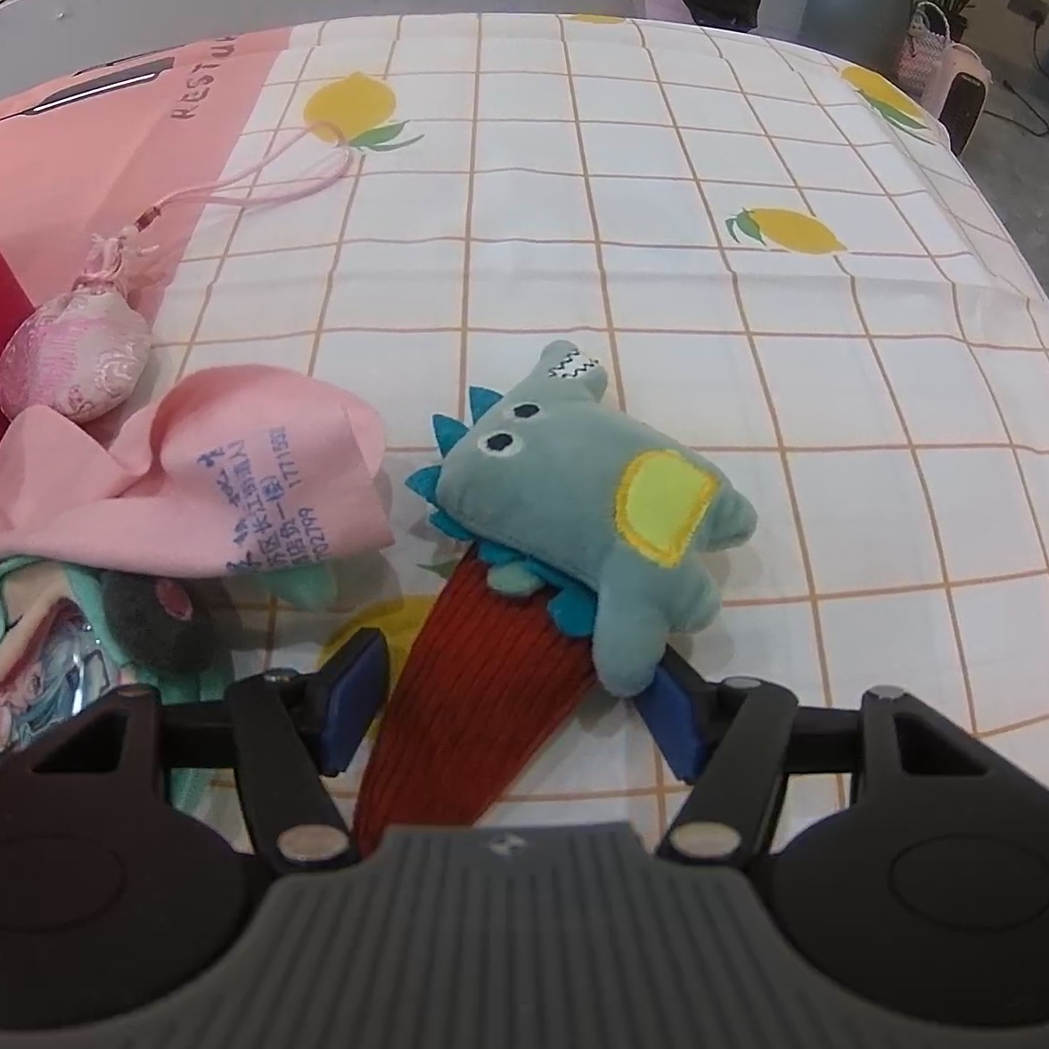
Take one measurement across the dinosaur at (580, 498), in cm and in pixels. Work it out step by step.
Physical span ≈ 6.3 cm
Endpoints: (489, 407), (707, 625)
Span in the image = √((707 − 489)² + (625 − 407)²) = 308 px
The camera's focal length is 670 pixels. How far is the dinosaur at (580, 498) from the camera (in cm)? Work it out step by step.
Depth = focal length × physical span ÷ span in the image = 670 × 6.3 ÷ 308 = 13.7 cm
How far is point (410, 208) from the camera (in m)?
0.247
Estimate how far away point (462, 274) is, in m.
0.227
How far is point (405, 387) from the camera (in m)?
0.203
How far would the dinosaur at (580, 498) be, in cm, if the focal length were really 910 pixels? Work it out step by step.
Depth = focal length × physical span ÷ span in the image = 910 × 6.3 ÷ 308 = 18.6 cm
